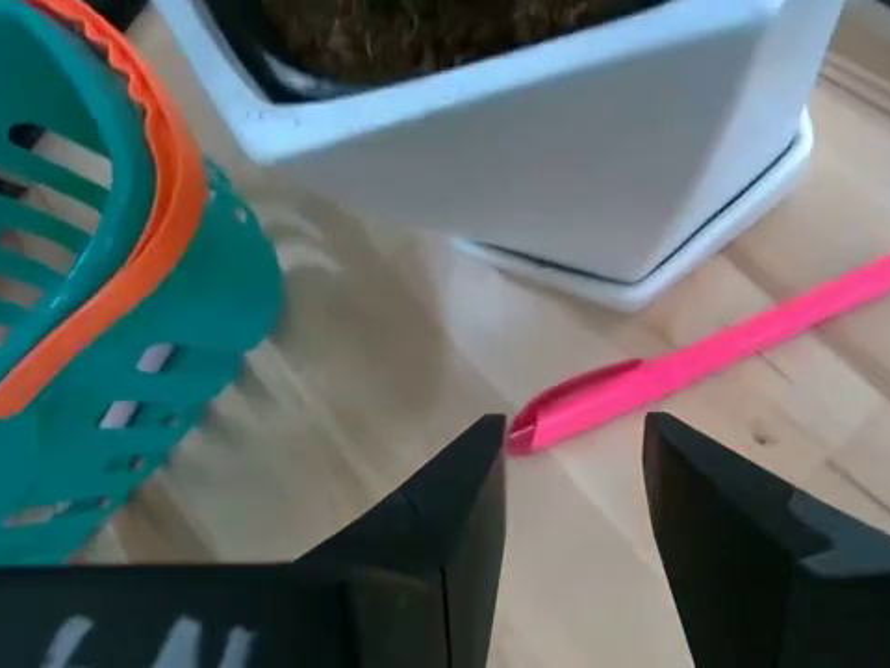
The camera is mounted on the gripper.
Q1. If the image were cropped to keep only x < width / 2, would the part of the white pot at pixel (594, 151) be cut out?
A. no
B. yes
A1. B

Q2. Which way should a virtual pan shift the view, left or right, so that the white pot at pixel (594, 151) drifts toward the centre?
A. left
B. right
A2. B

